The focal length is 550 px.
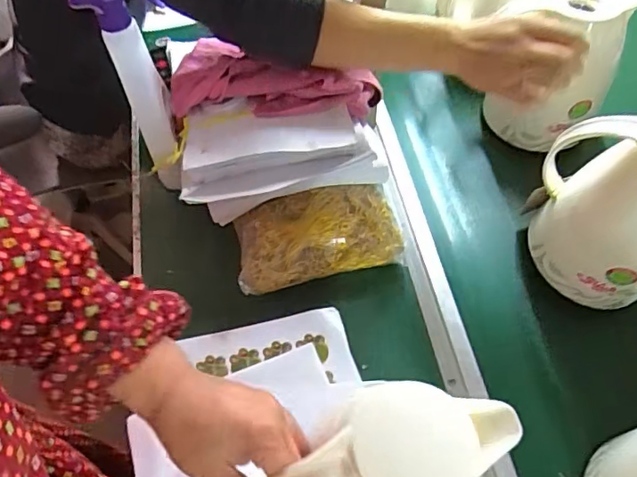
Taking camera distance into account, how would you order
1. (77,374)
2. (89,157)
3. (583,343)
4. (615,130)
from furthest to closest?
(89,157)
(583,343)
(615,130)
(77,374)

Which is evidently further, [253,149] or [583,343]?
[583,343]

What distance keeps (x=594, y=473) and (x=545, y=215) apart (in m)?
0.259

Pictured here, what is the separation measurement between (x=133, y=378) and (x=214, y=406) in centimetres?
5.8

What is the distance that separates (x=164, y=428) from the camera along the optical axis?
1.214 feet

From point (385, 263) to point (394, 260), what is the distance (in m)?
0.011

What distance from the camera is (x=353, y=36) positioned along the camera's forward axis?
0.526 metres

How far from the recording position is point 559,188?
58.0 cm

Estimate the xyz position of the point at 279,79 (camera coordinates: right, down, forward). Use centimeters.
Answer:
(-4.2, -16.8, 57.8)

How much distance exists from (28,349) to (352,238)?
34.6 centimetres

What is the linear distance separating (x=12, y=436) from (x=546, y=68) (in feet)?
1.617

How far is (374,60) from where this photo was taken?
55.2 cm

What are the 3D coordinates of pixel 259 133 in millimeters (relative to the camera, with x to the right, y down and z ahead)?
(-62, -110, 574)

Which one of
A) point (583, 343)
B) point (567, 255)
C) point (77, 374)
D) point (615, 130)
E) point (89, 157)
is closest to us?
point (77, 374)

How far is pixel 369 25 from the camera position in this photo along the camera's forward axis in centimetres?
51.8

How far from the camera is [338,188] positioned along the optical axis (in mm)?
604

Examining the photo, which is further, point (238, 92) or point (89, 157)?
point (89, 157)

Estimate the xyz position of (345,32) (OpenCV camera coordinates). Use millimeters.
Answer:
(25, -197, 522)

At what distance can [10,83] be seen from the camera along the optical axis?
3.680ft

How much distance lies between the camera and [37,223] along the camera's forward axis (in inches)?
14.03

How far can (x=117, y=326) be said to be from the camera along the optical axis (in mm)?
358

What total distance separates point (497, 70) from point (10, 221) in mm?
430
